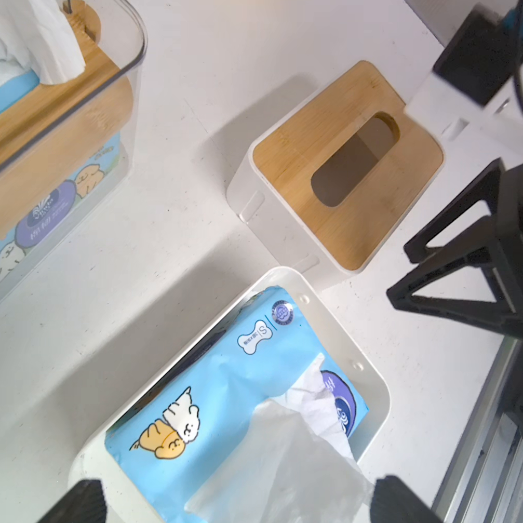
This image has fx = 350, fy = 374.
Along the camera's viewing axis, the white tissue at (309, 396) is 20.8cm out.
